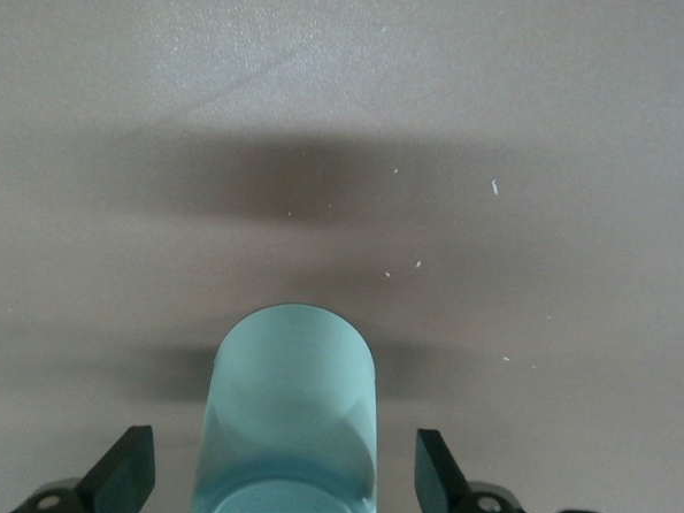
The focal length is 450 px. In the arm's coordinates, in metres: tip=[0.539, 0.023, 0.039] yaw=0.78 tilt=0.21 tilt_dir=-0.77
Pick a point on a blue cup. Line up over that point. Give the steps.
Blue cup: at (289, 453)
Where the gripper would land: (289, 439)
Offset right in the picture ≈ 0.002 m
Offset up in the picture ≈ 0.026 m, after correcting for the viewing angle (in raw pixels, the point is below the landing spot)
Picture right, in the arm's axes = (cos(yaw), sin(yaw)) = (cos(0.78), sin(0.78)) = (0.711, 0.703)
Picture up, in the arm's axes = (-sin(yaw), cos(yaw)) = (-0.703, 0.711)
Move = offset right · picture right + offset up · picture up = 0.002 · (0.711, 0.703) + 0.026 · (-0.703, 0.711) = (-0.017, 0.020) m
New position = tip + move = (0.539, 0.023) + (-0.017, 0.020) = (0.522, 0.043) m
Length of the move = √((-0.017)² + 0.020²) = 0.026 m
Lined up already (within 0.02 m)? 0.026 ≥ 0.02, so no
